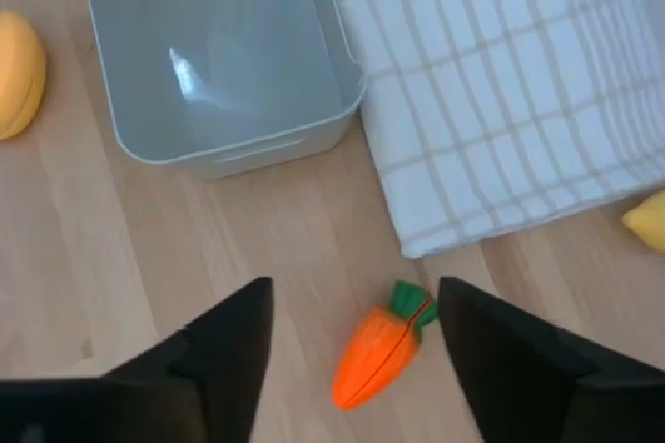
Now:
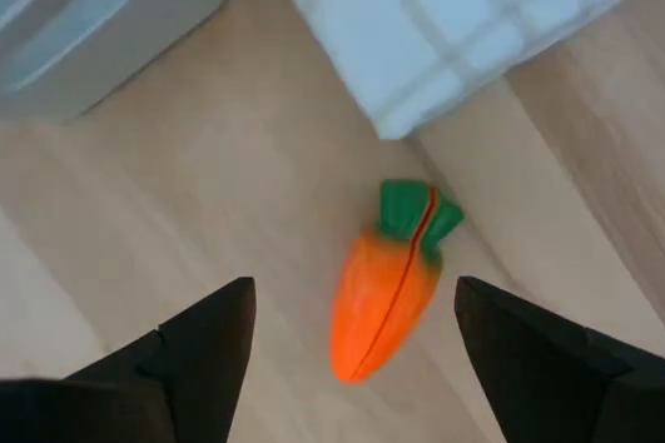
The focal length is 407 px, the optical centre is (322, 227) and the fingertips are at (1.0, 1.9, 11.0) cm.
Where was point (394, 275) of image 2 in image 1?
[393, 339]
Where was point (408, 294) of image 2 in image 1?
[398, 355]
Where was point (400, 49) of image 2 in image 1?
[428, 210]
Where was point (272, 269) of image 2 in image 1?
[306, 319]
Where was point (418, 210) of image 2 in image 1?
[418, 302]
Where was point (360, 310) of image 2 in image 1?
[365, 357]
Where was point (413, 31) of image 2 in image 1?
[438, 203]
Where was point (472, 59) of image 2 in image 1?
[466, 227]
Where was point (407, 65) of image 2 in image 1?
[430, 220]
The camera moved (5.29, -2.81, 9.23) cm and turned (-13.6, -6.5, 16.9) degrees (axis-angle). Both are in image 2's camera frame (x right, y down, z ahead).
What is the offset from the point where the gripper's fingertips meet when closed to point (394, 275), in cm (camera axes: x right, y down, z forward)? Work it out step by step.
In image 1: (393, 339)
Lens distortion: small
Without the rotation = (393, 339) rotated by (13.6, 6.5, -16.9) degrees = (454, 211)
Disparity in y = 211 - 275 = -64 px
Pixels from centre = 211 - 227 = -16 px
Depth = (focal length * move down - pixels from centre * move ahead) / disparity = (407 * (-2.81) - (-16) * 9.23) / (-64) = (-1143.67 - (-147.68)) / (-64) = -995.99 / (-64) = 15.6 cm
Right of the camera = (x - centre x) * depth / focal length = (394 - 322) * 15.6 / 407 = 2.8 cm
Down from the camera = (y - centre y) * depth / focal length = (275 - 227) * 15.6 / 407 = 1.8 cm
From the fingertips = (right, down, depth) - fingertips = (2.8, 1.8, 15.6) - (1.0, 1.9, 11.0) = (1.8, -0.1, 4.6) cm
Between the fingers? no
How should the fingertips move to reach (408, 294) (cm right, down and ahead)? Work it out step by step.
In image 1: (398, 355)
Lens distortion: small
Without the rotation = (398, 355) rotated by (13.6, 6.5, -16.9) degrees = (463, 224)
Disparity in y = 224 - 294 = -70 px
Pixels from centre = 224 - 227 = -3 px
Depth = (focal length * move down - pixels from centre * move ahead) / disparity = (407 * (-2.81) - (-3) * 9.23) / (-70) = (-1143.67 - (-27.69)) / (-70) = -1115.98 / (-70) = 15.9 cm
Right of the camera = (x - centre x) * depth / focal length = (408 - 322) * 15.9 / 407 = 3.4 cm
Down from the camera = (y - centre y) * depth / focal length = (294 - 227) * 15.9 / 407 = 2.6 cm
From the fingertips = (right, down, depth) - fingertips = (3.4, 2.6, 15.9) - (1.0, 1.9, 11.0) = (2.4, 0.7, 4.9) cm
Between the fingers? no
